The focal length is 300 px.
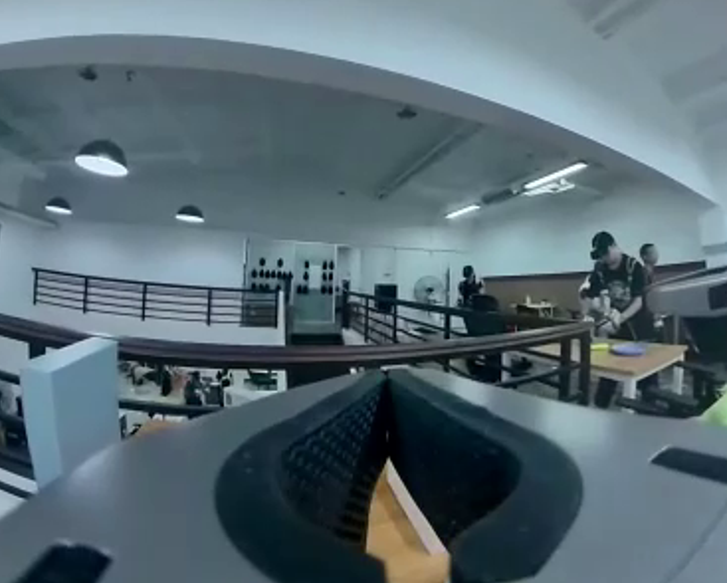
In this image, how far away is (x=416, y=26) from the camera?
1.065 m

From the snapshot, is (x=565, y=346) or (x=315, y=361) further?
(x=565, y=346)

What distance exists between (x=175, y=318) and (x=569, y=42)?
718.7 centimetres

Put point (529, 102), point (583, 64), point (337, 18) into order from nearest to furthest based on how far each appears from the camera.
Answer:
point (337, 18), point (529, 102), point (583, 64)

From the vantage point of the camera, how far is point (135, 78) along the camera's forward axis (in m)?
2.228

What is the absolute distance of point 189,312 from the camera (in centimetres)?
570.6

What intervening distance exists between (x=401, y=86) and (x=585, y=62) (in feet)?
5.606

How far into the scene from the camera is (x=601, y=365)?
1449 mm

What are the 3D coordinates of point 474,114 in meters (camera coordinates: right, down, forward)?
(0.582, -0.907, 1.307)

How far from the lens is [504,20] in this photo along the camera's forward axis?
123.0 centimetres

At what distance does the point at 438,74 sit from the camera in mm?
1103

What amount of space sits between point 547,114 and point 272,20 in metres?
1.518

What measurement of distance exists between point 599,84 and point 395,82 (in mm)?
1795

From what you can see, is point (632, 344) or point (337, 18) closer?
point (337, 18)

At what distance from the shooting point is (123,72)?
6.929 ft

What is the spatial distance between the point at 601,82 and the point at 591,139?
727mm

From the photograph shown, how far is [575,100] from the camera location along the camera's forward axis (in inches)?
55.34

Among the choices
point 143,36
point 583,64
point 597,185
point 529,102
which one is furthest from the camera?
point 597,185

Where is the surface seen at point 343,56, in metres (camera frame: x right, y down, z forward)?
(-0.093, -0.943, 0.974)

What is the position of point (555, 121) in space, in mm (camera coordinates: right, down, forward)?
(1111, -928, 1329)

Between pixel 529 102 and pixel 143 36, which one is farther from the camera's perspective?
pixel 529 102

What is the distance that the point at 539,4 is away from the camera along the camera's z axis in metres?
1.320

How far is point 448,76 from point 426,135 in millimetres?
2909
